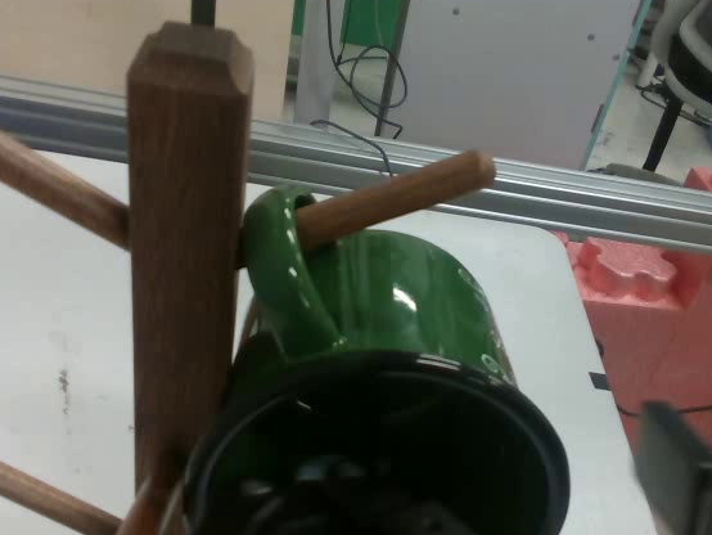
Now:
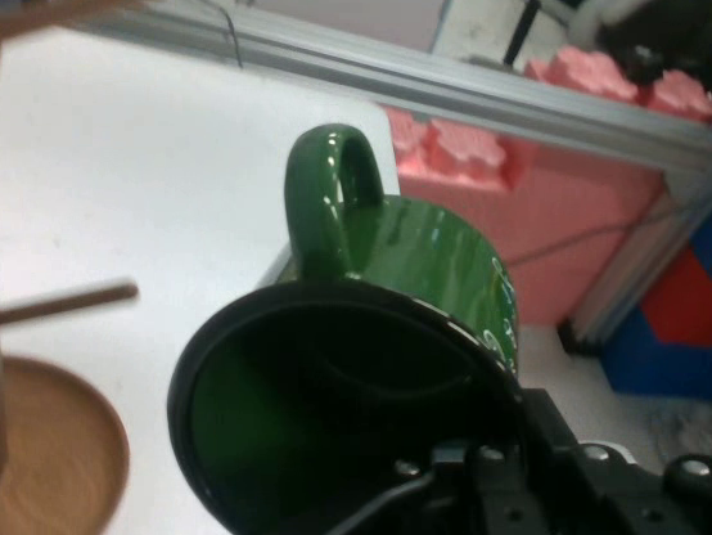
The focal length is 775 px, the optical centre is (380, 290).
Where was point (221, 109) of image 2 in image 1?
hidden
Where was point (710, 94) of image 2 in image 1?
out of view
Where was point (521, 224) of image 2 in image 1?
[696, 343]
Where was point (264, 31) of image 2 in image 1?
[418, 163]
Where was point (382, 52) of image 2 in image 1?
[540, 173]
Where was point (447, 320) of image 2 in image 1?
moved
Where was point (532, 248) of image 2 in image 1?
[711, 370]
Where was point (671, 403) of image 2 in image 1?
out of view
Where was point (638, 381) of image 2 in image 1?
out of view
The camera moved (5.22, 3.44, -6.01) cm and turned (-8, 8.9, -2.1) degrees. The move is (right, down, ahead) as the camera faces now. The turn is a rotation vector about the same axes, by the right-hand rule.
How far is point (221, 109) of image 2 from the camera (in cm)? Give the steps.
Match in image 1: hidden, so can't triangulate
Depth ≈ 72.7 cm
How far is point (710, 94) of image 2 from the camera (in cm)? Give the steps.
Match in image 1: out of view, so can't triangulate
Depth ≈ 124.1 cm
